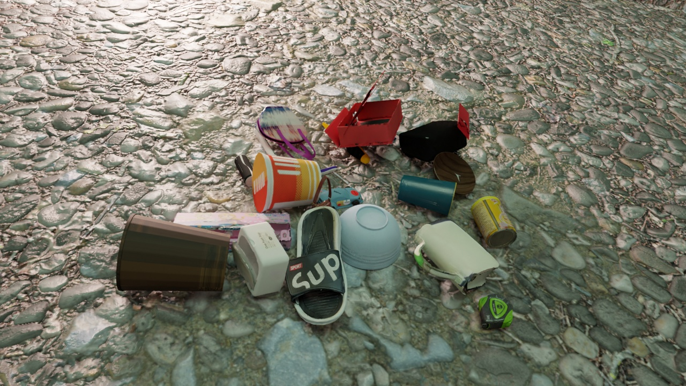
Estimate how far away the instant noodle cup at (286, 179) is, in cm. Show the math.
Opposite edges: (251, 178), (321, 178)
Real size ≈ 14.8 cm
Size in the image = 321 - 251 = 70 px
Focal length ≈ 490 px
Depth = focal length * real size / size in the image = 490 * 14.8 / 70 = 103.6 cm
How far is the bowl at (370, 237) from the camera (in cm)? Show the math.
Opposite edges: (369, 204), (369, 270)
Real size ≈ 13.5 cm
Size in the image = 270 - 204 = 66 px
Depth = focal length * real size / size in the image = 490 * 13.5 / 66 = 100.2 cm
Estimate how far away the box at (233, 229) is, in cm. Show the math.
Opposite edges: (173, 222), (289, 222)
Real size ≈ 22.7 cm
Size in the image = 289 - 173 = 116 px
Depth = focal length * real size / size in the image = 490 * 22.7 / 116 = 95.9 cm
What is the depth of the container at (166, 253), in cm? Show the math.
Opposite edges: (117, 254), (228, 254)
Real size ≈ 19.2 cm
Size in the image = 228 - 117 = 111 px
Depth = focal length * real size / size in the image = 490 * 19.2 / 111 = 84.8 cm
